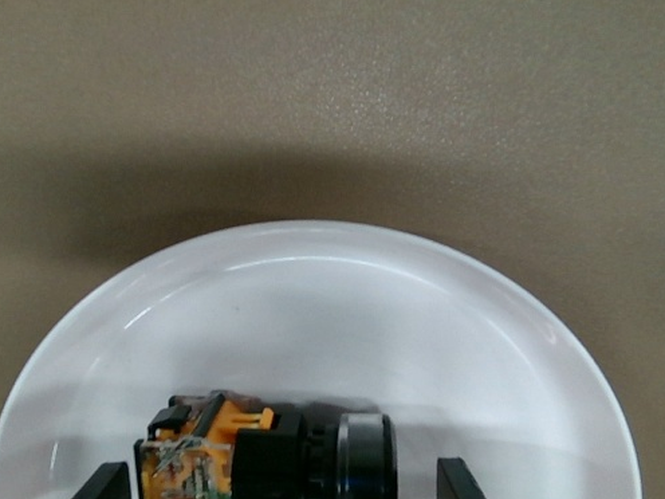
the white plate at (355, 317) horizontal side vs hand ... right
